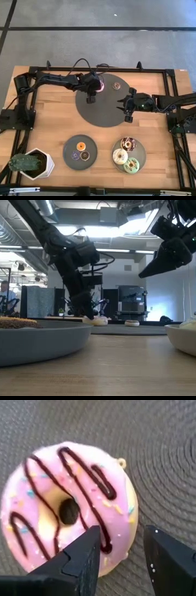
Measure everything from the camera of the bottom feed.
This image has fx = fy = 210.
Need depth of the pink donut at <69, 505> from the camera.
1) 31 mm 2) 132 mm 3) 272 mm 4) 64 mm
2
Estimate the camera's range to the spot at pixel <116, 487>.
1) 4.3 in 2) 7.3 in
1
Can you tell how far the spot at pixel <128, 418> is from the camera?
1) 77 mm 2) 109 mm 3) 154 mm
3
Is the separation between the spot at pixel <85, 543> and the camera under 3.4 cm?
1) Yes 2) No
2
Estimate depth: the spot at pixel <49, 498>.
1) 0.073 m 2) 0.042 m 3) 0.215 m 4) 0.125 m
4
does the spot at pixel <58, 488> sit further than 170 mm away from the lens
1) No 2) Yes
1
